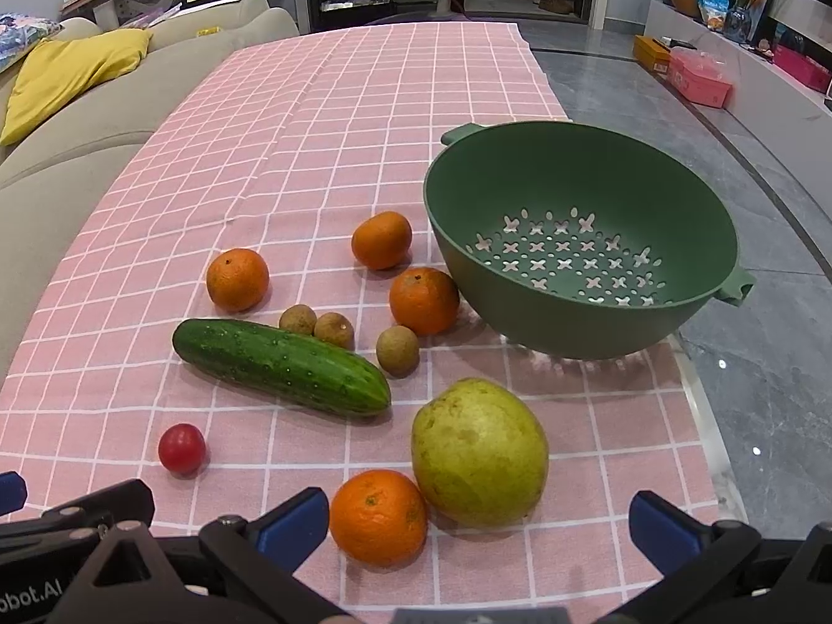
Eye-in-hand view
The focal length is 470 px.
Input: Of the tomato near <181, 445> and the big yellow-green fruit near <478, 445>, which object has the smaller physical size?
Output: tomato
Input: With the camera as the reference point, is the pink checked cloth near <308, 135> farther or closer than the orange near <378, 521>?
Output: farther
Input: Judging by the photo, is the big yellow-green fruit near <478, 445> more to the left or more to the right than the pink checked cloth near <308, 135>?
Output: right
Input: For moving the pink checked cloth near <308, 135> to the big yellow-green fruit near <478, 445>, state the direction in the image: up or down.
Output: down
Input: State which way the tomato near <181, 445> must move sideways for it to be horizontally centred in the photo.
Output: right
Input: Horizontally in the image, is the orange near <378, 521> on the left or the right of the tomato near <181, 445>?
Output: right
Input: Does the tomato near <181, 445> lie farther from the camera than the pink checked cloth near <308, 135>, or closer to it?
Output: closer
